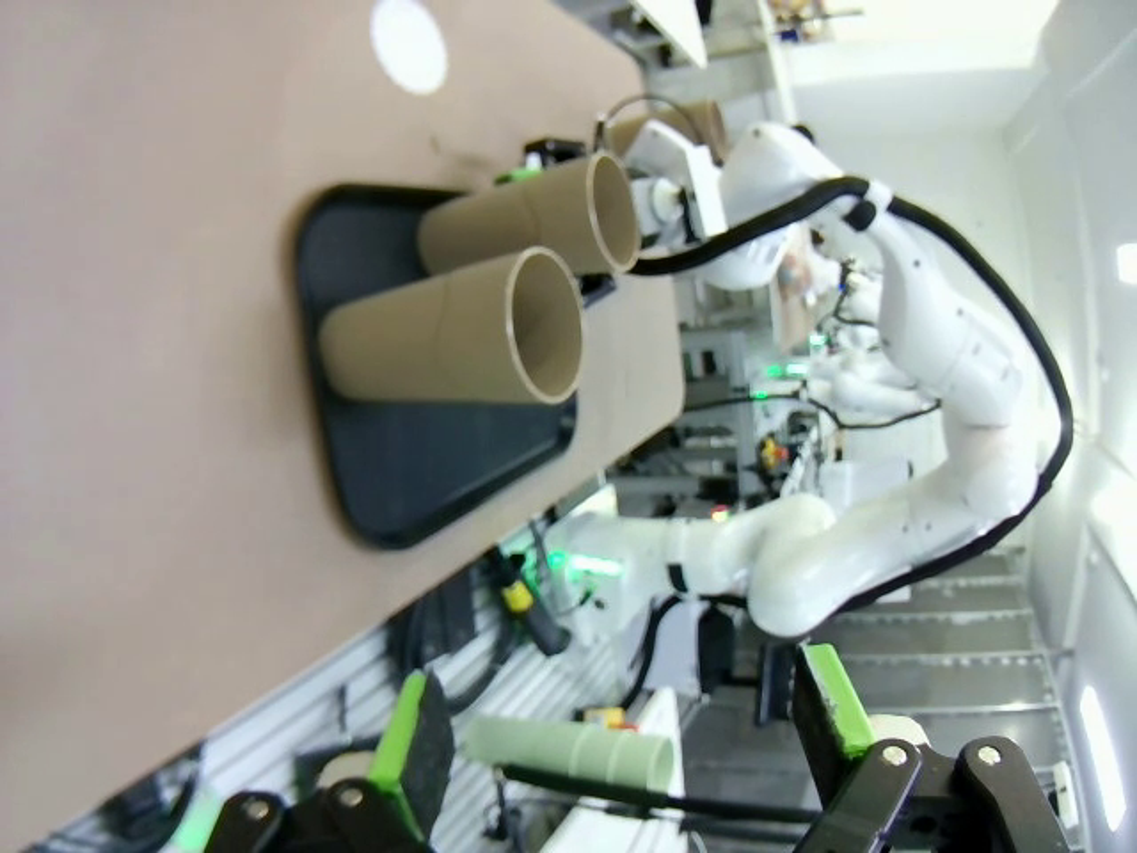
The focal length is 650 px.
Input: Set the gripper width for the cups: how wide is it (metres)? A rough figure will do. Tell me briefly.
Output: Just about 0.07 m.
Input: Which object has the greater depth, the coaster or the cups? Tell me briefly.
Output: the coaster
